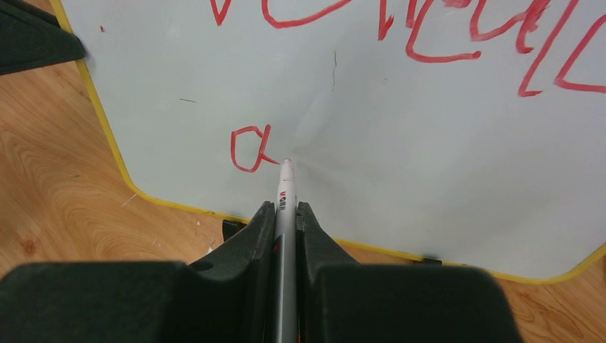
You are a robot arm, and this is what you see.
Give me the range from the camera to the spot at pixel x=286, y=86.
The camera's distance to the spot at pixel x=286, y=86 comes out to 16.9 cm.
Is the spot at pixel x=152, y=209 at a shallower depth than the spot at pixel x=142, y=158? True or false?
false
Estimate the camera's range to the spot at pixel x=300, y=162.
The z-distance from the camera to the spot at pixel x=300, y=162 is 20.1 cm.
From the spot at pixel x=286, y=86, how far is the spot at pixel x=49, y=62?
The actual distance between the spot at pixel x=286, y=86 and the spot at pixel x=49, y=62 is close to 13.6 cm.
